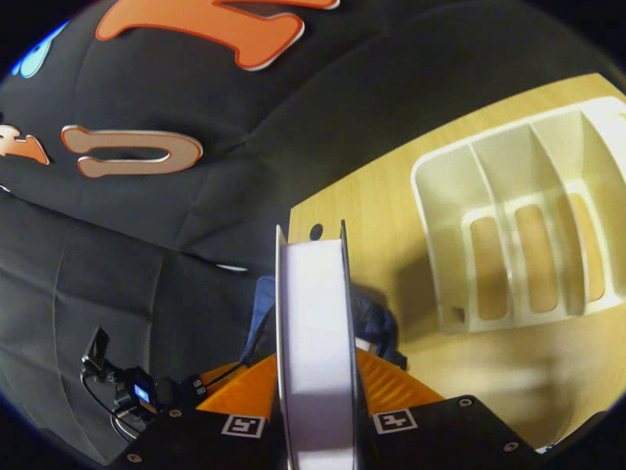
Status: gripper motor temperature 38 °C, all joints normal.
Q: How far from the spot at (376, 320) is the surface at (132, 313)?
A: 34.6 in.
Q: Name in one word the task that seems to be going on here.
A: Filing
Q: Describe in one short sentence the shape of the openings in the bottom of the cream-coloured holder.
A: They are long slots with rounded ends.
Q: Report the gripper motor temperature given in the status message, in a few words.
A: 38 °C
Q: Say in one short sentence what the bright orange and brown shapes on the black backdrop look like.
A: They look like large decorative letters.
